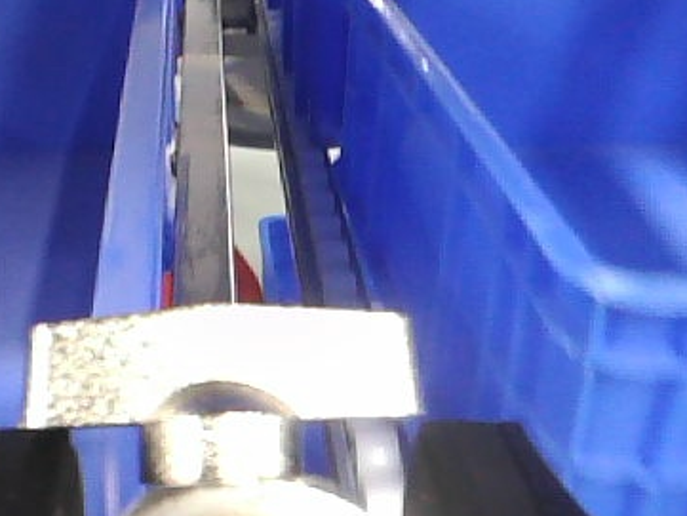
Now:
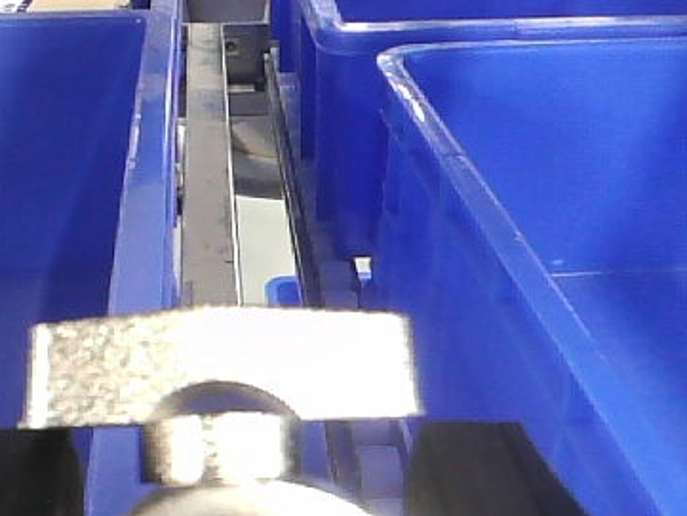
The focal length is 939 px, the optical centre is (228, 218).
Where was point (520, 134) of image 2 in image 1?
[462, 26]
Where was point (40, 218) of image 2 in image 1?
[60, 102]
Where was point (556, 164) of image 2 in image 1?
[493, 54]
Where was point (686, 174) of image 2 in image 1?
[603, 64]
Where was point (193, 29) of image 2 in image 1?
out of view
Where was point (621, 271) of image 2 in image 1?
[552, 152]
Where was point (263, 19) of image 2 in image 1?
out of view
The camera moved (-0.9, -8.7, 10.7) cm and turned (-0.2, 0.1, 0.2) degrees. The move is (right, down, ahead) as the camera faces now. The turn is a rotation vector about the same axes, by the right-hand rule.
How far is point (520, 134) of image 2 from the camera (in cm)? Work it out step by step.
In image 1: (462, 26)
Lens distortion: small
Without the rotation = (462, 26) rotated by (0.2, -0.1, -0.2) degrees = (460, 22)
Shift in y = 22 - 134 = -112 px
Pixels from centre = 22 - 218 = -196 px
Depth = (focal length · move down - pixels from centre · move ahead) / shift = (939 · (-8.7) - (-196) · 10.7) / (-112) = (-8169.3 - (-2097.2)) / (-112) = -6072.1 / (-112) = 54.2 cm
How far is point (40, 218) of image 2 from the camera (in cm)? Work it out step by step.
In image 1: (60, 102)
Lens distortion: small
Without the rotation = (60, 102) rotated by (0.2, -0.1, -0.2) degrees = (58, 99)
Shift in y = 99 - 218 = -119 px
Pixels from centre = 99 - 218 = -119 px
Depth = (focal length · move down - pixels from centre · move ahead) / shift = (939 · (-8.7) - (-119) · 10.7) / (-119) = (-8169.3 - (-1273.3)) / (-119) = -6896 / (-119) = 57.9 cm
